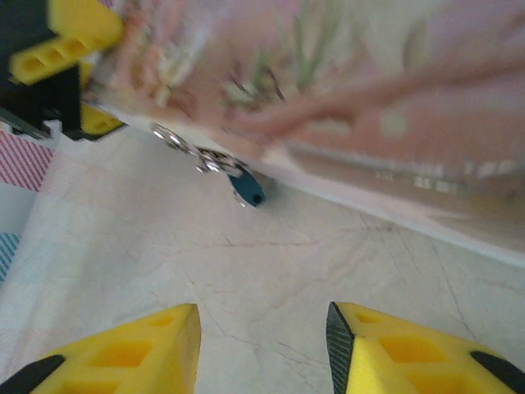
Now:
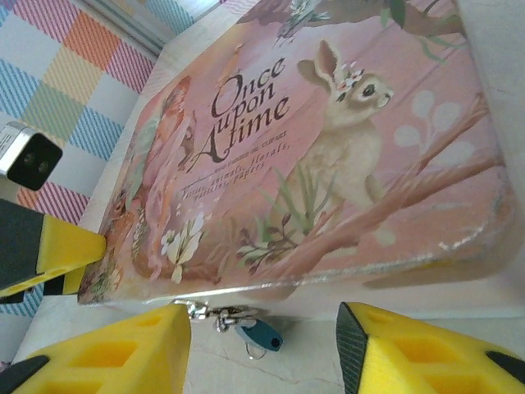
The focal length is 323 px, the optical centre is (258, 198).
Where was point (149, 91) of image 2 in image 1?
hidden
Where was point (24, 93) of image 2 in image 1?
out of view
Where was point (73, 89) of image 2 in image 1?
hidden
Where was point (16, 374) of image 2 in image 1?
on the gripper
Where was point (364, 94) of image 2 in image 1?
out of view
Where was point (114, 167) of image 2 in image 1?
hidden
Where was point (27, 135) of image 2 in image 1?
out of view
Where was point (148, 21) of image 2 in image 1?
out of view
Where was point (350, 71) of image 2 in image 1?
out of view
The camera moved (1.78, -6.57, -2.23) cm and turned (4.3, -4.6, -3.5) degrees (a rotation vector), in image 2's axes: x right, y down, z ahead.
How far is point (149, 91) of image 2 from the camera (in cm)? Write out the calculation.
In image 1: hidden, so can't triangulate
Depth ≈ 64.3 cm
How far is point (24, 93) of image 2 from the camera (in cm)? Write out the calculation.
In image 1: out of view, so can't triangulate
Depth ≈ 61.0 cm
